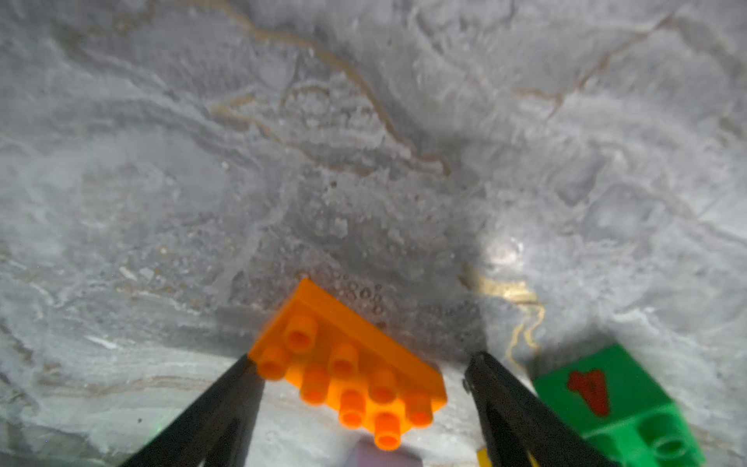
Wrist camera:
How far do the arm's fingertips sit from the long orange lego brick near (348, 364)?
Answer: Close to 18 mm.
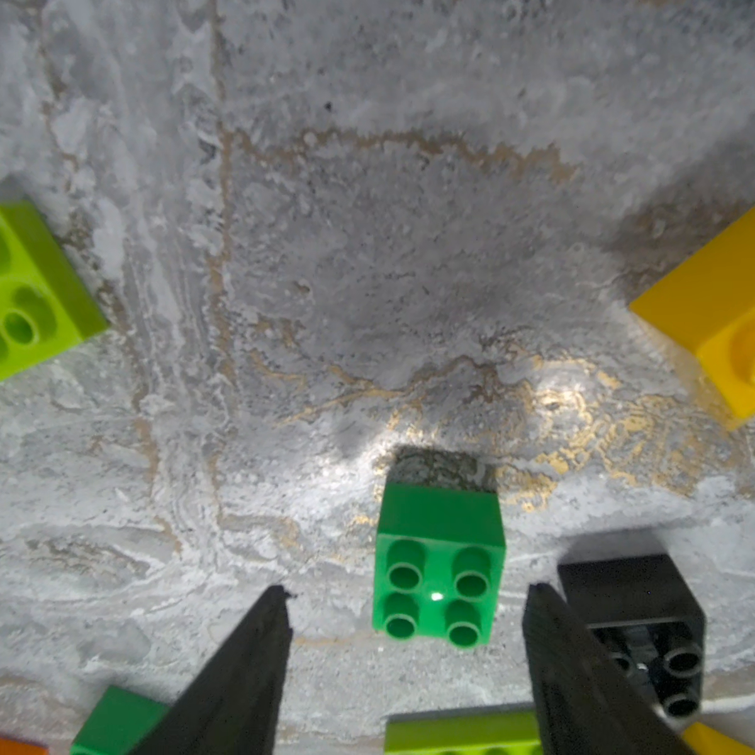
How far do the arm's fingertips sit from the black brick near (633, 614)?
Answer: Close to 59 mm.
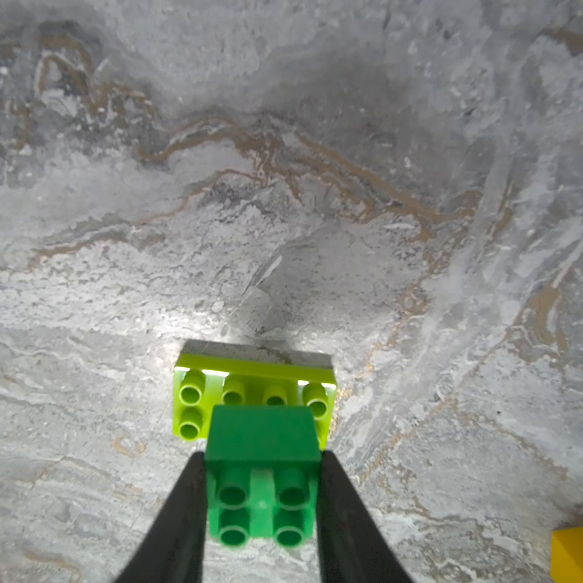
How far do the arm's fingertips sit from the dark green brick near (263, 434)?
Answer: Close to 13 mm.
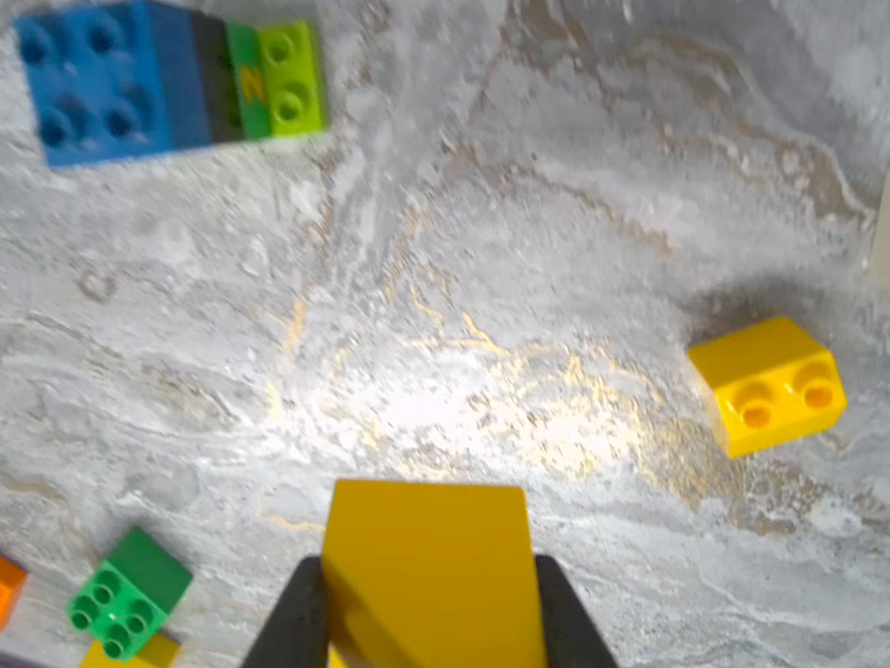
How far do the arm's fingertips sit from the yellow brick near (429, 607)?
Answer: Close to 16 mm.
